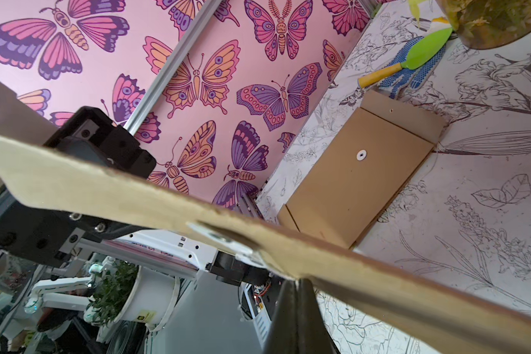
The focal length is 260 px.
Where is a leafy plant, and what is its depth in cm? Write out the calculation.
Location: (112, 295)
Endpoints: (98, 288), (127, 298)
Size in pixels = √((127 - 98)² + (298 - 288)²) = 31 px
Real size ≈ 9.3 cm
Depth = focal length × real size / size in pixels = 260 × 9.3 / 31 = 78.0 cm
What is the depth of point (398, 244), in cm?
41.7
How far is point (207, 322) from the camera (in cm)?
68.4
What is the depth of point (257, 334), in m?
0.536
